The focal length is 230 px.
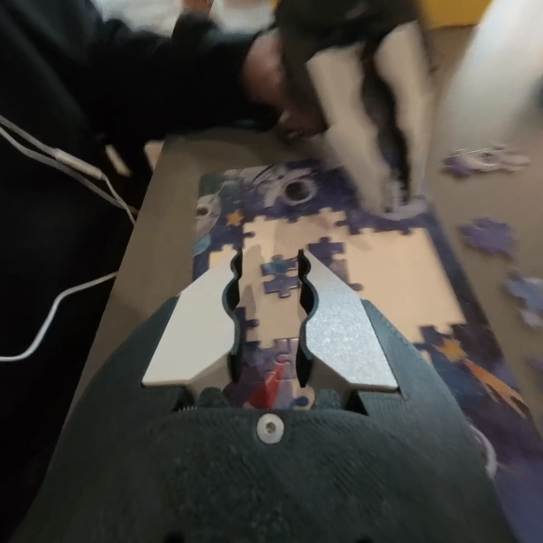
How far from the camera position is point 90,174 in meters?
0.219

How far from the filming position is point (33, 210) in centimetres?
17.7

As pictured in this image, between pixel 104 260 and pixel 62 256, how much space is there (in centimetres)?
3.0

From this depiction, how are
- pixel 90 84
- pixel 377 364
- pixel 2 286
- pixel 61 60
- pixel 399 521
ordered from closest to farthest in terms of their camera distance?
pixel 399 521
pixel 377 364
pixel 2 286
pixel 61 60
pixel 90 84

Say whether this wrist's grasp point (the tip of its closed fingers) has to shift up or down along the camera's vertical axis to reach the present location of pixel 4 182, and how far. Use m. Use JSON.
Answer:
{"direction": "up", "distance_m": 0.050}

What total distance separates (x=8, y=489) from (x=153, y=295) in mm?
195

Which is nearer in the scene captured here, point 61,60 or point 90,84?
point 61,60

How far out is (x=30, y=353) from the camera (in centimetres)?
16.4

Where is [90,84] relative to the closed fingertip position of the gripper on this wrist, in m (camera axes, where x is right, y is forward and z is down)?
(-0.199, 0.098, -0.191)

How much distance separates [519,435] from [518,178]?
0.680 feet

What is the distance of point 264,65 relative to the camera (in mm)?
188

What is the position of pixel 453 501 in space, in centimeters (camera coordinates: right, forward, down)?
(3.2, 4.1, 4.1)

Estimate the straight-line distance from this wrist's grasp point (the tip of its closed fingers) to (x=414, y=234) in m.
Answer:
0.128

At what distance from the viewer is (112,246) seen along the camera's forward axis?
0.730 ft

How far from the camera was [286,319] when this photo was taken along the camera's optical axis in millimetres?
174

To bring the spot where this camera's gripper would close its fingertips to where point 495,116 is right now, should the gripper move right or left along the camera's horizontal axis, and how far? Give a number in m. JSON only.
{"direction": "right", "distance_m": 0.233}

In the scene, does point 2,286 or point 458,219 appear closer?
point 2,286

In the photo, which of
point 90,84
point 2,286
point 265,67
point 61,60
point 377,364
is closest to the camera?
point 377,364

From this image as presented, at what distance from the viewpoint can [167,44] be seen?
0.229 metres

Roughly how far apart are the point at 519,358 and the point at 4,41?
431 mm

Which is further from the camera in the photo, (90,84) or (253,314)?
(90,84)

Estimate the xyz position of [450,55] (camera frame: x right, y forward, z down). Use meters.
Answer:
(0.225, 0.287, -0.272)

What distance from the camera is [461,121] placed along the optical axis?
23.9 centimetres

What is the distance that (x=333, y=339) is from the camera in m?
0.075

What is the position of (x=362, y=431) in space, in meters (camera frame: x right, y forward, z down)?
(0.020, 0.049, 0.035)

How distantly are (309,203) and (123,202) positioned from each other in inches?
7.81

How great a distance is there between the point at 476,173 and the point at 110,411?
0.996 feet
